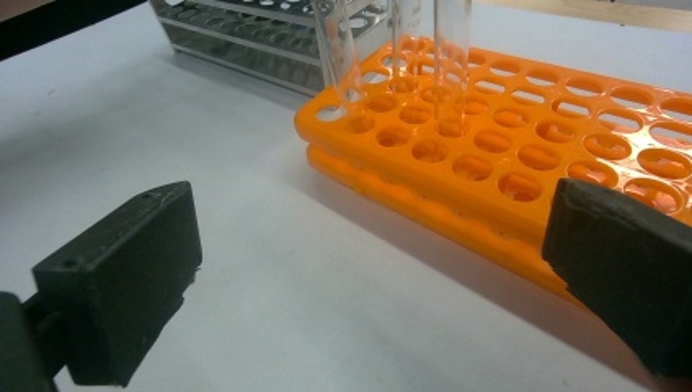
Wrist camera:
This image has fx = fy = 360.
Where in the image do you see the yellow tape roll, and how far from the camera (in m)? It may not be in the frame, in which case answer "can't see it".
can't see it
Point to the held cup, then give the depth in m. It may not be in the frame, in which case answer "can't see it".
can't see it
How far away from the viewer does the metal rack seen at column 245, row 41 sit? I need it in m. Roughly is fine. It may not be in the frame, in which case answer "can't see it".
0.31
